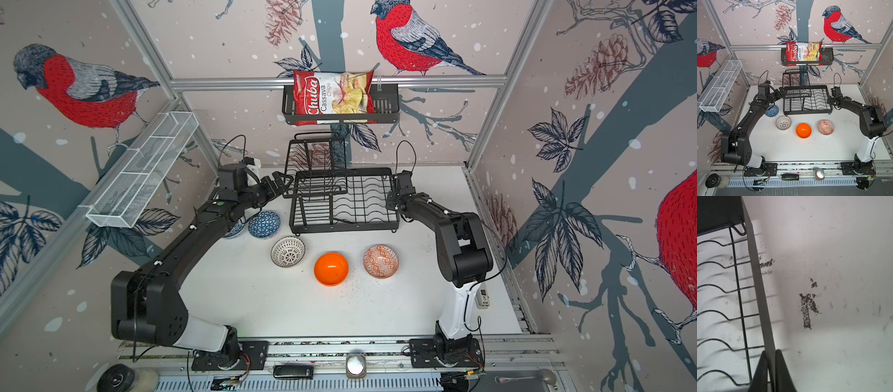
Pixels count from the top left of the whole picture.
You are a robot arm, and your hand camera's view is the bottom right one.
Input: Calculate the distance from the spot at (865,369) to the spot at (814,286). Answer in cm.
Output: About 11.2 cm
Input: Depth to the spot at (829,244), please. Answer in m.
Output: About 0.185 m
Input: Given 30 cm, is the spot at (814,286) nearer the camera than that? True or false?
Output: True
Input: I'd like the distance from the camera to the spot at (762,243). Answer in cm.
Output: About 17.6 cm
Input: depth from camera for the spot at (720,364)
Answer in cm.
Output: About 12.9 cm
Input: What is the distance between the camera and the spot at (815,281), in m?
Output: About 0.172 m
